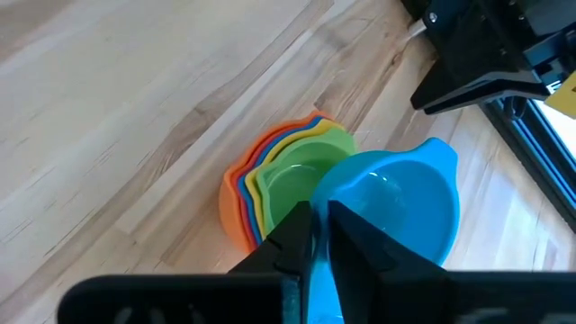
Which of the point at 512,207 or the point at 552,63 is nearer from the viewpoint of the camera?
the point at 552,63

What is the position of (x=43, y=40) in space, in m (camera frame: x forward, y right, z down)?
(0.156, -0.135, -0.066)

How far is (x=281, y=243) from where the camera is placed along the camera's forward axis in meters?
0.071

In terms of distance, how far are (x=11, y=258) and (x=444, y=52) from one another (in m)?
0.268

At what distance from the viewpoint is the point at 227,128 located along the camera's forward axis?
0.197 metres

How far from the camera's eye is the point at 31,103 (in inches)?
5.84

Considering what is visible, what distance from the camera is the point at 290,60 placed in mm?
231

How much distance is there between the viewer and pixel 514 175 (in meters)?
0.364

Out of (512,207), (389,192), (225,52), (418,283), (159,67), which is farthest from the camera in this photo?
(512,207)

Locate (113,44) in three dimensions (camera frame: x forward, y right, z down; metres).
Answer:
(0.172, -0.107, -0.070)

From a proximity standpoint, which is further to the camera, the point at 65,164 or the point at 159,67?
the point at 159,67

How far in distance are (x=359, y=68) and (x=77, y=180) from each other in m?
0.229

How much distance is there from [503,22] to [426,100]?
0.063 m

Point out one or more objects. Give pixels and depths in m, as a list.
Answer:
- teal cup (396,207): 0.129 m

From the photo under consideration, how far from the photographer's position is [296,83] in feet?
0.755

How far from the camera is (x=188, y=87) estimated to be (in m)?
0.189

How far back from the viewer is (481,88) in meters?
0.201

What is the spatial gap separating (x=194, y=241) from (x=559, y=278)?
0.560 ft
